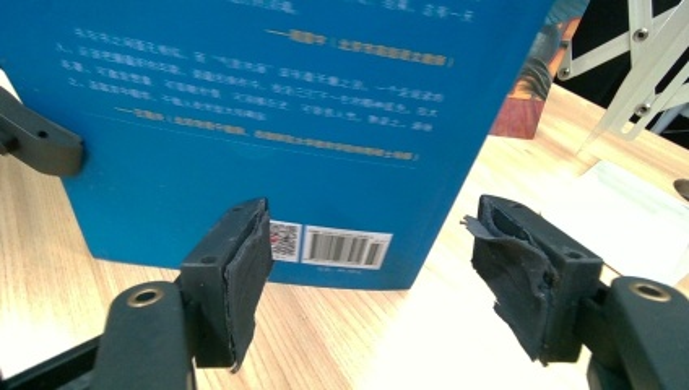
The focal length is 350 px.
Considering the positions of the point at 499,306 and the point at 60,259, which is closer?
the point at 499,306

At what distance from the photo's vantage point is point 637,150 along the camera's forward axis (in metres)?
0.355

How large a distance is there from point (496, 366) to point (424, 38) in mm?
154

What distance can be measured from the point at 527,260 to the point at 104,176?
15.6cm

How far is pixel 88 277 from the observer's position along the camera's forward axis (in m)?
0.171

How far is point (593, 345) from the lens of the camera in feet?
0.216

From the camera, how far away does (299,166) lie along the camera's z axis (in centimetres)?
14.0

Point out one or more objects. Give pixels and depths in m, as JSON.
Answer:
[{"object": "back cover", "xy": [268, 122], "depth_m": 0.128}]

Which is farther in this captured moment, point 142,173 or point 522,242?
point 142,173

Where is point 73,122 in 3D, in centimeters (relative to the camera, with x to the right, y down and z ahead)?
(-10.0, -2.7, 12.9)

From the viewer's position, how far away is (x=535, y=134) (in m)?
0.347

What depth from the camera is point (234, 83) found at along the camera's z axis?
119mm

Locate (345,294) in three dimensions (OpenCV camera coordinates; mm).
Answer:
(1, 53, 187)

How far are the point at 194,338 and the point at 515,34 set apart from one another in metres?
0.117

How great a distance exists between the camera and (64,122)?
0.129 metres

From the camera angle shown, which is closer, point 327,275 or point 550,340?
point 550,340

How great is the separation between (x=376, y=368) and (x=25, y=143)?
16.5 cm

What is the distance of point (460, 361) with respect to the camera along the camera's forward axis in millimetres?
170
